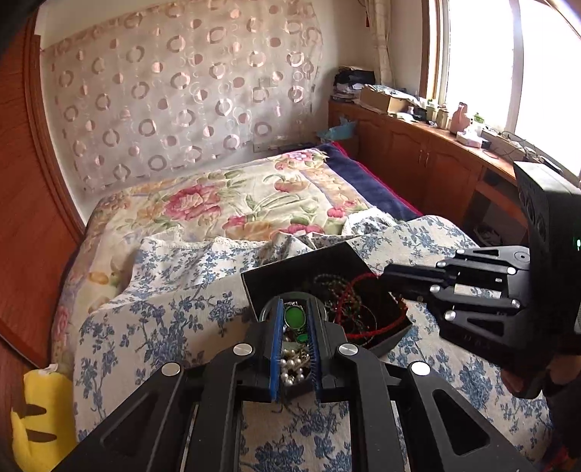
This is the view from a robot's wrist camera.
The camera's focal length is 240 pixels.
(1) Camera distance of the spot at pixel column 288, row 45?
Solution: Around 1473 millimetres.
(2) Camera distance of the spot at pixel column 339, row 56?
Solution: Around 1682 millimetres.
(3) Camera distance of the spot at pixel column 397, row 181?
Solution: Around 1540 millimetres.
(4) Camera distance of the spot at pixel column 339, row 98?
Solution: Around 1876 millimetres.
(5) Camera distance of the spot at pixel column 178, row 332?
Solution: Around 243 millimetres.
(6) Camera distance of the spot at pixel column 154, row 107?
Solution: Around 1391 millimetres.
